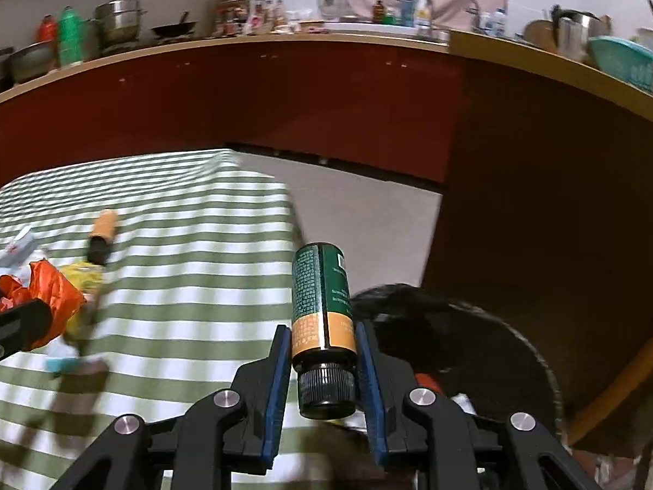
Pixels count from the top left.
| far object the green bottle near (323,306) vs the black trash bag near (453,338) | the black trash bag |
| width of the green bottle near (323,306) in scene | 22 mm |
